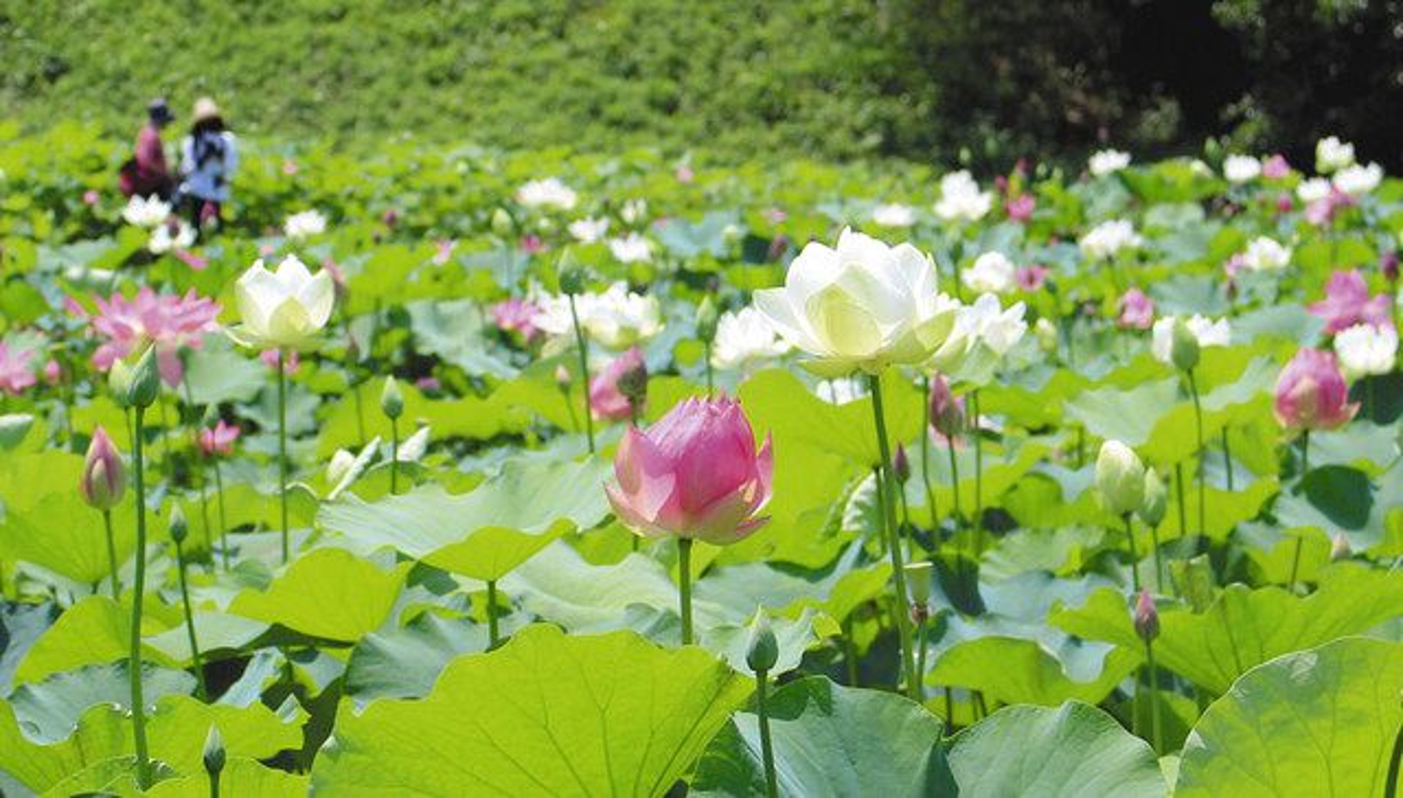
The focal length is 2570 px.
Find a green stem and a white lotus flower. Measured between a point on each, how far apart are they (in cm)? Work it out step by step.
Green stem: at (137, 606), depth ≈ 250.3 cm
White lotus flower: at (860, 305), depth ≈ 261.7 cm
Offset across the image ≈ 77.2 cm
Depth offset = 261.7 − 250.3 = 11.4 cm
Straight-line distance = √(offset across the image² + depth offset²) = √(77.2² + 11.4²) = 78.0 cm
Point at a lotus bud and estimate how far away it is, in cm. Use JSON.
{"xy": [104, 474], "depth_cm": 280.8}
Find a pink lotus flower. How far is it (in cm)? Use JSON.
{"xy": [693, 474], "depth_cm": 250.0}
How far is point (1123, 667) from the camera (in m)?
2.85
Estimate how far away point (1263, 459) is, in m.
3.95
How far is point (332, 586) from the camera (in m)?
2.91
